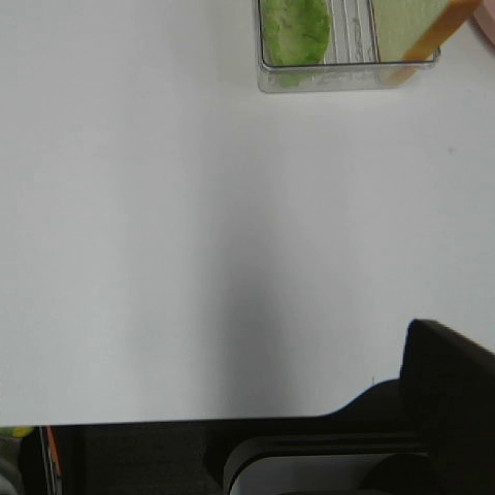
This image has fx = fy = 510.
The off-center distance of the slice located at [413, 28] from the gripper centerline is 159 millimeters right.
